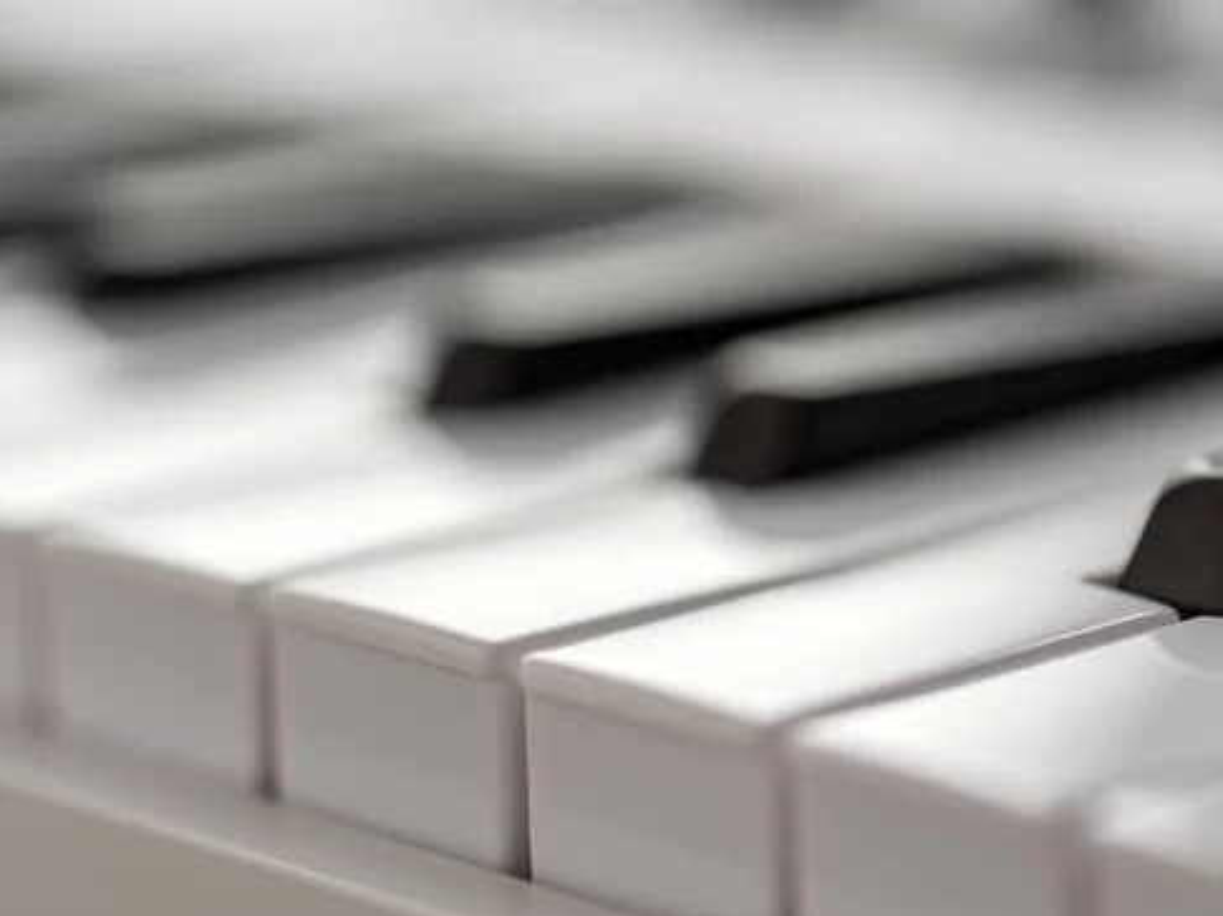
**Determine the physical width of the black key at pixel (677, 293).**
12 mm

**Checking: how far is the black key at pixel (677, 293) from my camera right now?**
425 mm

